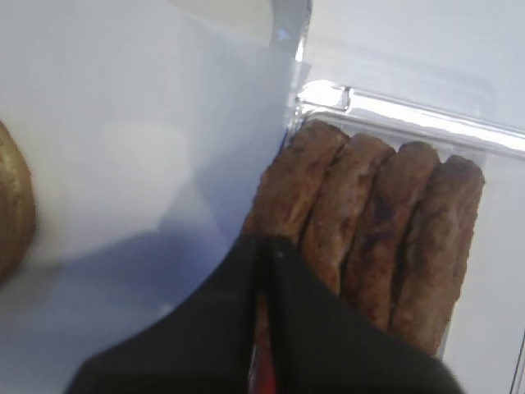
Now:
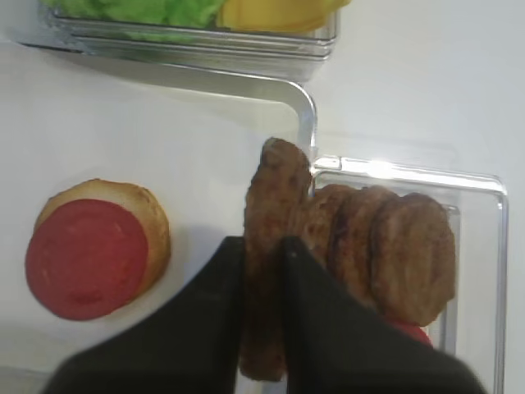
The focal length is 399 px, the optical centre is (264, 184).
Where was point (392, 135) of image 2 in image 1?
[412, 55]
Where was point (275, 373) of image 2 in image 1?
moved
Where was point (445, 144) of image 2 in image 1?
[480, 79]
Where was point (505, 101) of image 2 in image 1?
out of view
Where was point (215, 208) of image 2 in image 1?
[120, 153]
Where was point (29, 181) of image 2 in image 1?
out of view
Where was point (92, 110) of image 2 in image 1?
out of view
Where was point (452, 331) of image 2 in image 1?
[445, 333]
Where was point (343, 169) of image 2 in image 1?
[350, 109]
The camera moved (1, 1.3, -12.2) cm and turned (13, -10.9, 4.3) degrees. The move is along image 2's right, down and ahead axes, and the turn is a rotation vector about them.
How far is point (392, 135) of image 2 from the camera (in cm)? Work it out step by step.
Match in image 1: (412, 55)
Lens distortion: small
Corrected for the turn = (412, 55) rotated by (-13, 10.9, -4.3) degrees = (488, 129)
Disparity in x = 488 - 392 = 96 px
Pixels from centre = 488 - 264 = 224 px
Depth = (focal length · move right - pixels from centre · move ahead) / disparity = (399 · 1 - 224 · (-12.2)) / 96 = (399 - (-2732.8)) / 96 = 3131.8 / 96 = 32.6 cm
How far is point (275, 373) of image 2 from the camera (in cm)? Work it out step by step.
Match in image 1: it moved, so can't triangulate
Depth ≈ 12.1 cm
